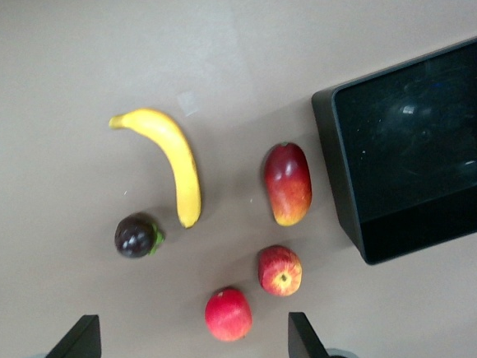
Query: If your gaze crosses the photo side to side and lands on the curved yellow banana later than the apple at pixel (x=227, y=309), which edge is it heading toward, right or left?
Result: left
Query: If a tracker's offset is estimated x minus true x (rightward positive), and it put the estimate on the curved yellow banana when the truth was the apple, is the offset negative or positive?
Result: negative
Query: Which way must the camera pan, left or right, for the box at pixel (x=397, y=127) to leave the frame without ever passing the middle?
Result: left
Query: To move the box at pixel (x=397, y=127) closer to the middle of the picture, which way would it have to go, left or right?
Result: left
